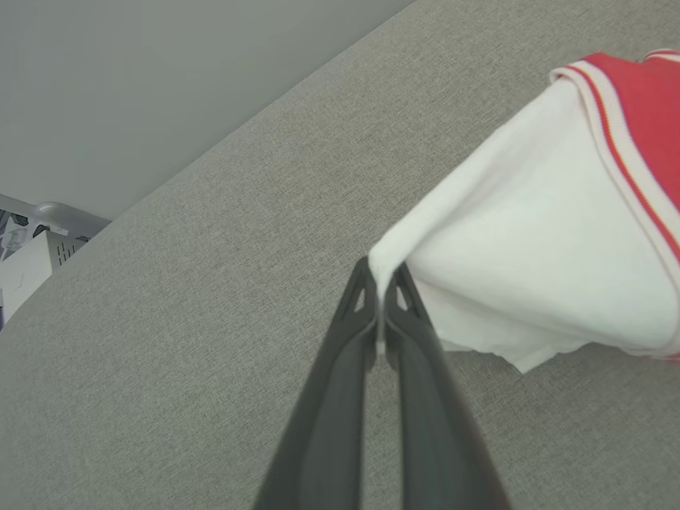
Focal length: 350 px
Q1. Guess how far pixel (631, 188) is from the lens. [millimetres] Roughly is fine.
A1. about 112 millimetres

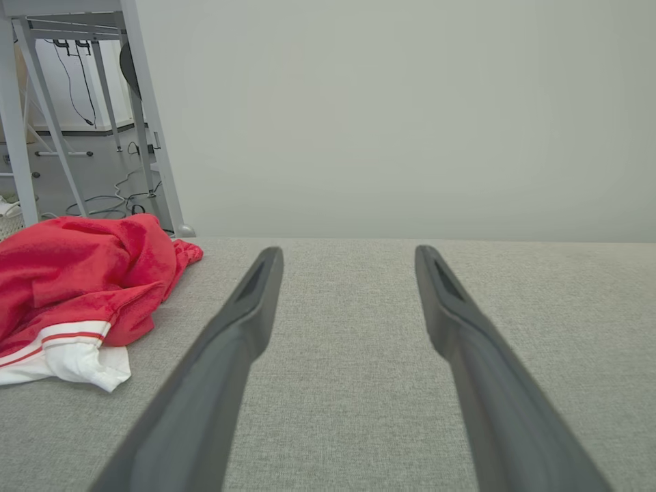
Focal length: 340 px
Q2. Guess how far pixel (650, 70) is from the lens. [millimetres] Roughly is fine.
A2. about 494 millimetres

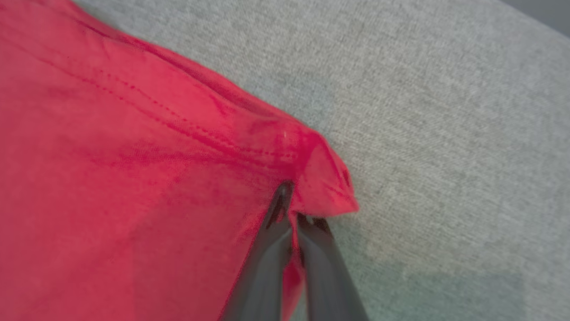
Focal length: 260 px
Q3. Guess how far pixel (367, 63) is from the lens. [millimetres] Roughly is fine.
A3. about 88 millimetres

